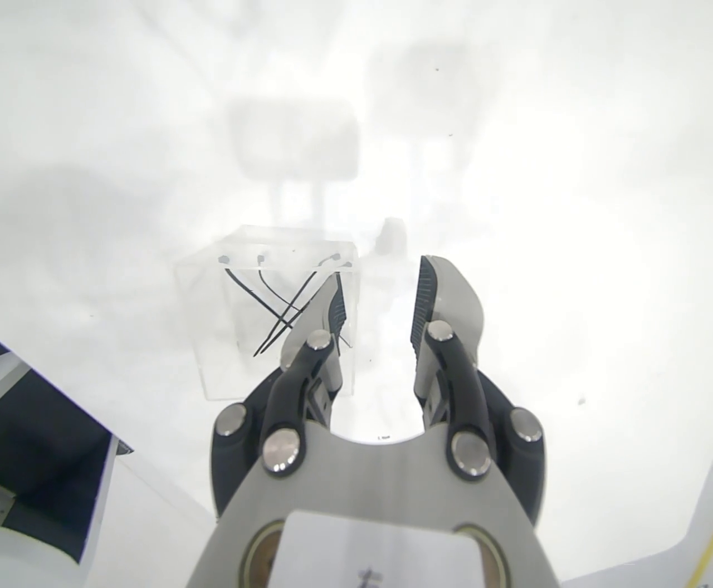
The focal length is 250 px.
sensor-to-spot at (x=262, y=172) distance - 0.148 metres
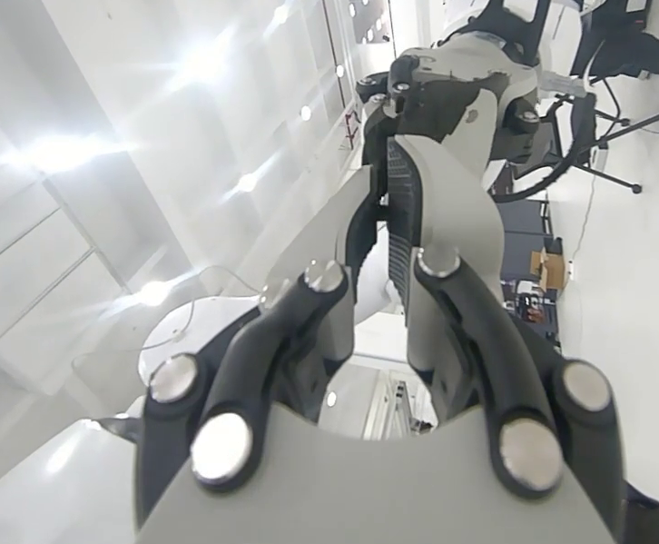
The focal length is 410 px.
sensor-to-spot at (x=100, y=171) distance - 5.373 metres
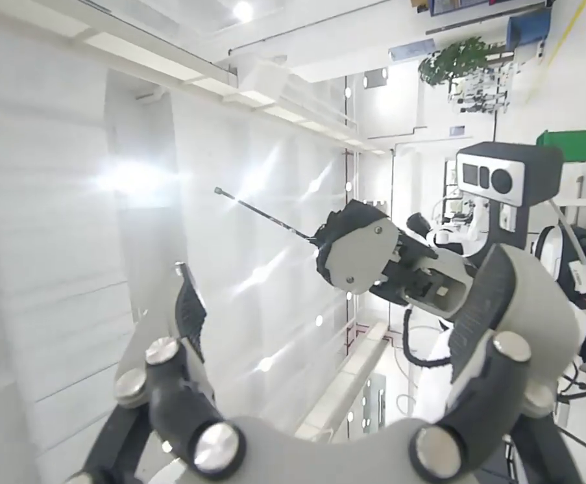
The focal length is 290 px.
sensor-to-spot at (x=116, y=16) distance - 4.582 metres
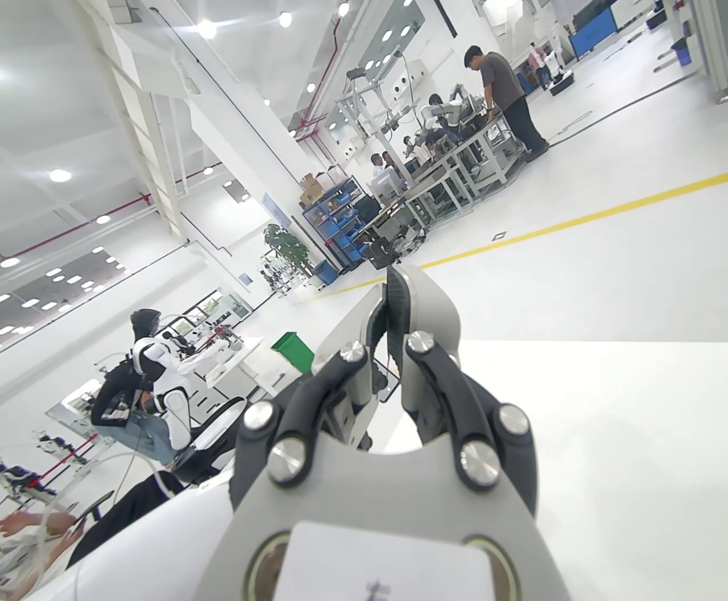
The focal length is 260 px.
sensor-to-spot at (x=146, y=318) distance - 2.135 metres
